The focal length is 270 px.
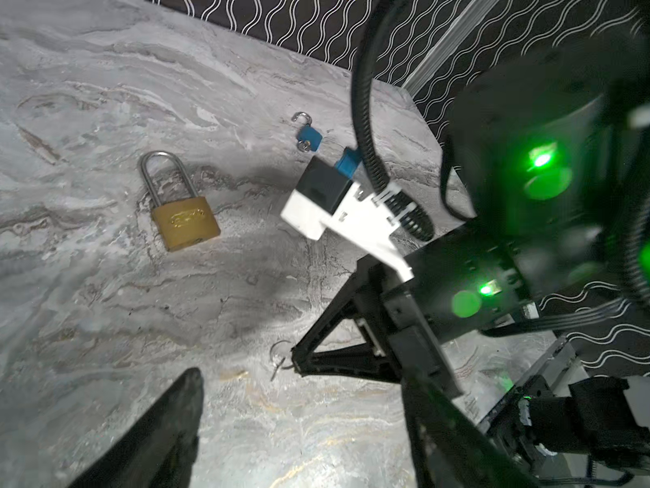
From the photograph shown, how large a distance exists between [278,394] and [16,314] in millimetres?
222

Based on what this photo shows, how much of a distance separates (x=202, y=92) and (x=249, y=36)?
0.713ft

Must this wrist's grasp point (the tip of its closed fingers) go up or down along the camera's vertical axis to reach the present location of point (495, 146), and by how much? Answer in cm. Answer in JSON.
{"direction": "up", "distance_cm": 8.4}

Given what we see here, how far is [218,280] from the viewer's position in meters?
0.286

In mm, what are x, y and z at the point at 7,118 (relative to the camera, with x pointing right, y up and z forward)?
(-307, 113, 233)

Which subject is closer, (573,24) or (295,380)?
(295,380)

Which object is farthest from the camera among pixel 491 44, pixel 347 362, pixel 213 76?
pixel 491 44

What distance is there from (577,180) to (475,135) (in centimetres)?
4.3

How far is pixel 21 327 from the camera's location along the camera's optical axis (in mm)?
190

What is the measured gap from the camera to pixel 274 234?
349 mm

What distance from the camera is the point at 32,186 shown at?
225 millimetres

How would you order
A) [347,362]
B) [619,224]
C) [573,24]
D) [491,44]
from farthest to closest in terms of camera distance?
[491,44] > [573,24] > [347,362] > [619,224]

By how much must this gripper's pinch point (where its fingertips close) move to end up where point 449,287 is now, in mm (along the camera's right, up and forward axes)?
(80, 22, 70)

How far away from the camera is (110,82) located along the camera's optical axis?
30.6 cm

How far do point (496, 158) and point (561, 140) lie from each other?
0.068 feet

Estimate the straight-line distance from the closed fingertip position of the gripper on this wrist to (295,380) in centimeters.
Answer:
21.2

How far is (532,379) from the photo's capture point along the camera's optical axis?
51.4 cm

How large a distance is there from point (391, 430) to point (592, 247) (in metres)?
0.272

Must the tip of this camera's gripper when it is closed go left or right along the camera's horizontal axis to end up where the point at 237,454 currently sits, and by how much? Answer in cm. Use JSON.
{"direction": "left", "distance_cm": 6.8}

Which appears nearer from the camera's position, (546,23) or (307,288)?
(307,288)

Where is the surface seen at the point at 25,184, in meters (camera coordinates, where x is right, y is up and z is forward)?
(-0.271, 0.050, 0.223)

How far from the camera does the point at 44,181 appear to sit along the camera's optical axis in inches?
9.11

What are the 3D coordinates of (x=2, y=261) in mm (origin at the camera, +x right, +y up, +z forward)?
(-255, -13, 197)

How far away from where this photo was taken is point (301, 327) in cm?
31.7

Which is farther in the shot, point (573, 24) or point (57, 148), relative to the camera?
point (573, 24)

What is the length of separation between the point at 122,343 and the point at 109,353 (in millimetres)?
10

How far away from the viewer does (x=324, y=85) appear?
22.91 inches
